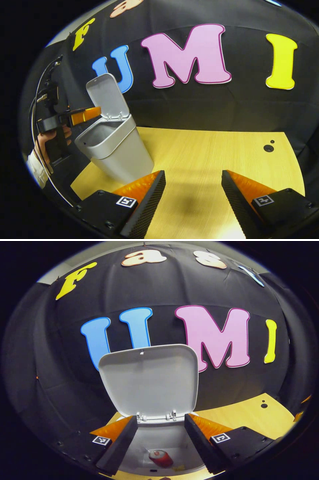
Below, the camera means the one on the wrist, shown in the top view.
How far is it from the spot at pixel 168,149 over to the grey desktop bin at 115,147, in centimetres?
Approximately 31.8 centimetres.
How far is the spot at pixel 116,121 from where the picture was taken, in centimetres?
Approximately 44.1 centimetres.
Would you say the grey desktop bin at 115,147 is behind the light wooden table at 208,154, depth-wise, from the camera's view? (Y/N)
N.
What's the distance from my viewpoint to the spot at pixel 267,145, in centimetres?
Approximately 36.0 centimetres.
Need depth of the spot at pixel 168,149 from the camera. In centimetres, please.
Approximately 57.4 centimetres.
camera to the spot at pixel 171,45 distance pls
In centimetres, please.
Approximately 37.1 centimetres.
